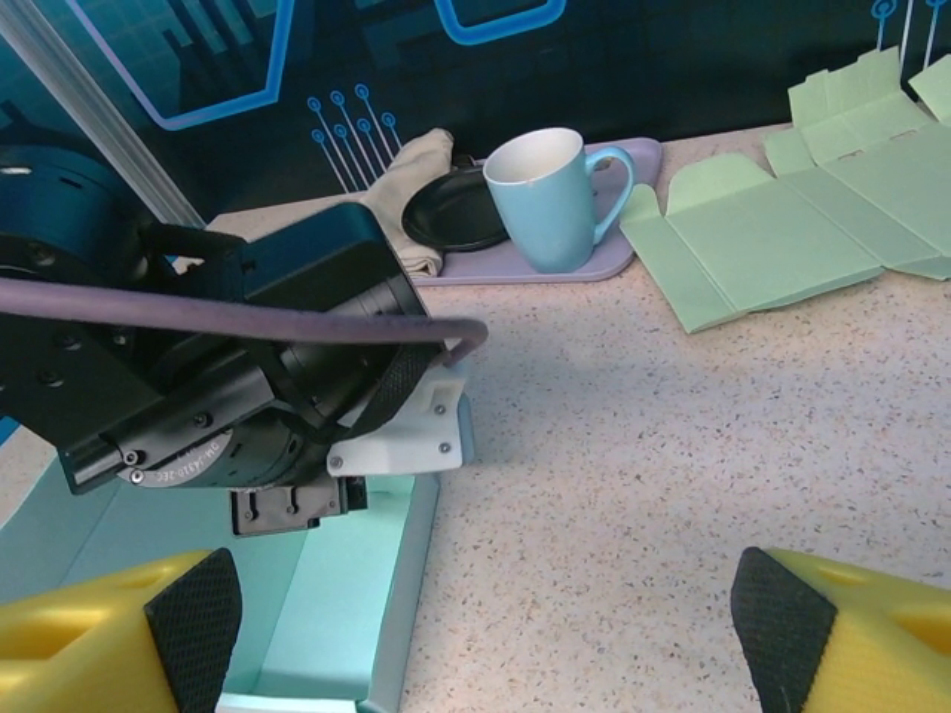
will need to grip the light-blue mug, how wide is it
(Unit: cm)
11.6 cm
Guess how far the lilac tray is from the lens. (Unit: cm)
51.1 cm
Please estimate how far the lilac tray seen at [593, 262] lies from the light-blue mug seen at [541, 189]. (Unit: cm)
9.6 cm
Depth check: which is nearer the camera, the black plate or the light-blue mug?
the light-blue mug
